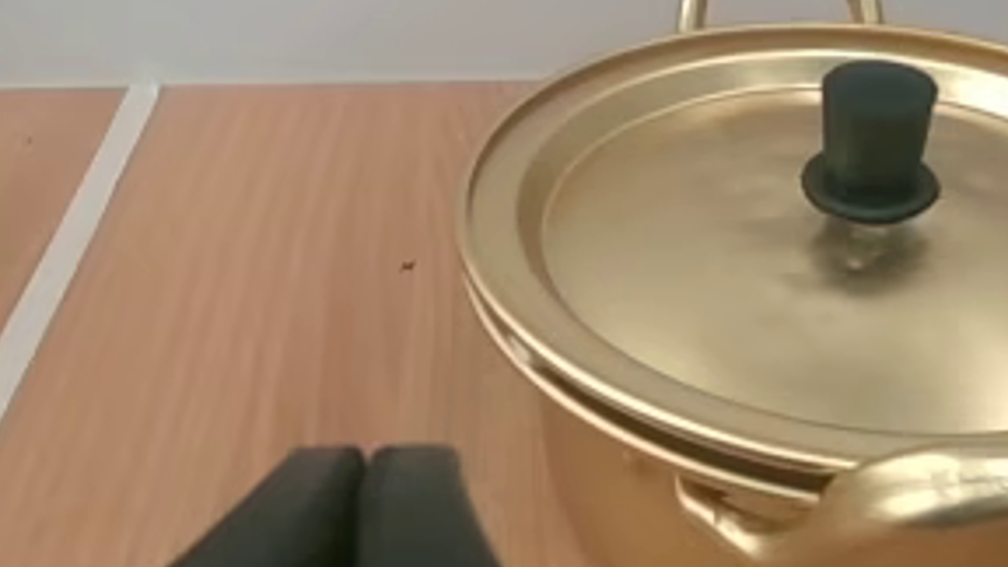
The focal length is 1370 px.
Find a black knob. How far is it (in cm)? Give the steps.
Location: (866, 180)
Opposite edges: (871, 61), (871, 222)
Apparent size = 222 - 61 = 161 px
Physical size ~ 3.3 cm
Distance = focal length * physical size / apparent size = 1370 * 3.3 / 161 = 28.1 cm
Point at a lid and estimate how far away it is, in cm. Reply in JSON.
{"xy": [827, 250], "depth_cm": 27.0}
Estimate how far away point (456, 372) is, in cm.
36.0
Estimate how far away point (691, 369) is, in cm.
24.9
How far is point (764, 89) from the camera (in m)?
0.340
